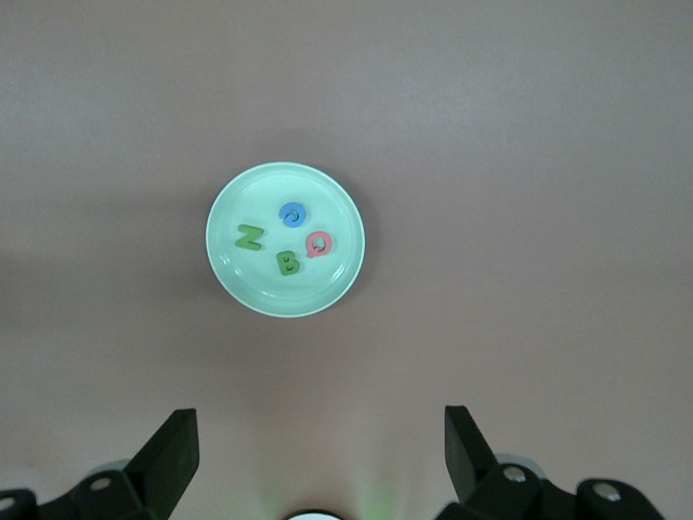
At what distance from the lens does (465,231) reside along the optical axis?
0.542m

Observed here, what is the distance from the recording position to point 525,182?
0.525 metres

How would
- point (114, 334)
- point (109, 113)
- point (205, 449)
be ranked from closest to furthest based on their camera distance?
point (109, 113) → point (114, 334) → point (205, 449)

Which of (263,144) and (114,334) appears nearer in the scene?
(263,144)

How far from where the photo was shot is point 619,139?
50.9 centimetres

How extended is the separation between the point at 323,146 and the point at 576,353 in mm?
450

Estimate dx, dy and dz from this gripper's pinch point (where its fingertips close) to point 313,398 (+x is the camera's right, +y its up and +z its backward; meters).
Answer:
(-0.041, -0.139, -0.445)

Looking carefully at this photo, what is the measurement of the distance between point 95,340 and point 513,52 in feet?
2.182

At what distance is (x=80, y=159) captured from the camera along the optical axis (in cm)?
52.4

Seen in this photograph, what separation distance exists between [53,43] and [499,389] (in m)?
0.726

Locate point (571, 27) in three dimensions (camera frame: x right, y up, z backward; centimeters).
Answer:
(25.6, 27.0, -47.8)

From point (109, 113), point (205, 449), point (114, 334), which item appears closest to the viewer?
point (109, 113)

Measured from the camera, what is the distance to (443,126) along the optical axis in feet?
1.667

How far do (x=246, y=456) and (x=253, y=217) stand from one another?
0.371 m

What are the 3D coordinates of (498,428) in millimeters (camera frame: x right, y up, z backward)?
(223, -248, -619)

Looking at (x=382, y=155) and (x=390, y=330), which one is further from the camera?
(x=390, y=330)

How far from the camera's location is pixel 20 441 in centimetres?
63.5

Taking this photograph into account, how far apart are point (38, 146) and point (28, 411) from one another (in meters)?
0.391

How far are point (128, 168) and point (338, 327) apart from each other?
341mm

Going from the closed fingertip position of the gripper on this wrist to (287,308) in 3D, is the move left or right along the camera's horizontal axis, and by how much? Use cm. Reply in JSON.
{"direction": "left", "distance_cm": 7.0}

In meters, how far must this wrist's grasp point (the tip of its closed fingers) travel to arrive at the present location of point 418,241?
0.405

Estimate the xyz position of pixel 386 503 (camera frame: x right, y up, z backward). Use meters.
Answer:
(0.059, -0.382, -0.658)

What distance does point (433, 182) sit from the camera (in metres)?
0.527

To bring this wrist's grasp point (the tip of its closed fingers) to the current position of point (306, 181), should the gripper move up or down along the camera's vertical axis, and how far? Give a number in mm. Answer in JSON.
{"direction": "up", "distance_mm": 160}

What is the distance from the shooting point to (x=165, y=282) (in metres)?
0.565

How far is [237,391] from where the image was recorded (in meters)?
0.608
